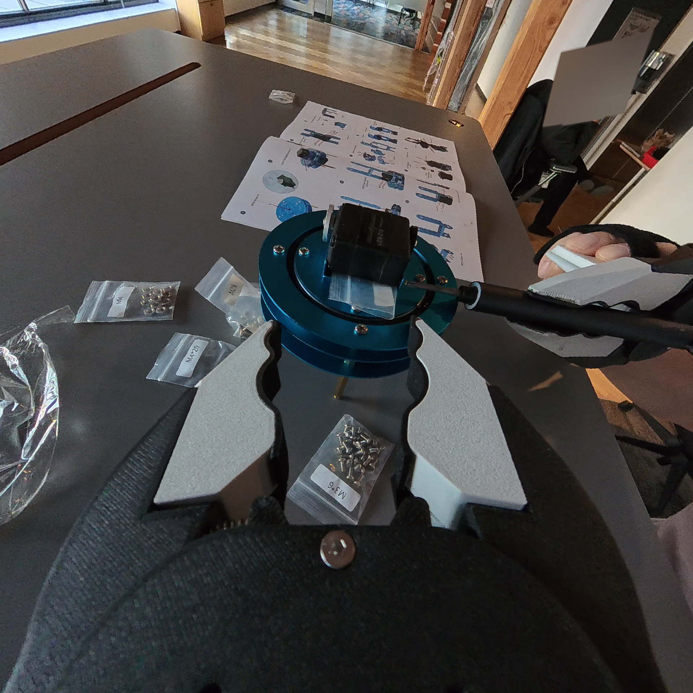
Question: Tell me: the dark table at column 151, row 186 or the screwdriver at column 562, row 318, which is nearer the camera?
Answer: The screwdriver, it seems.

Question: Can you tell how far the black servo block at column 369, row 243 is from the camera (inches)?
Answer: 6 inches or so.

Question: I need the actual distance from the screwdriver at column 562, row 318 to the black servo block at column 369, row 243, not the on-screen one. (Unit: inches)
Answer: 5 inches

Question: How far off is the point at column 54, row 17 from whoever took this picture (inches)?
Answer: Around 120 inches.

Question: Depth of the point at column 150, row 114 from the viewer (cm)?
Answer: About 40 centimetres.

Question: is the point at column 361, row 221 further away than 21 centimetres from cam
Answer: No.

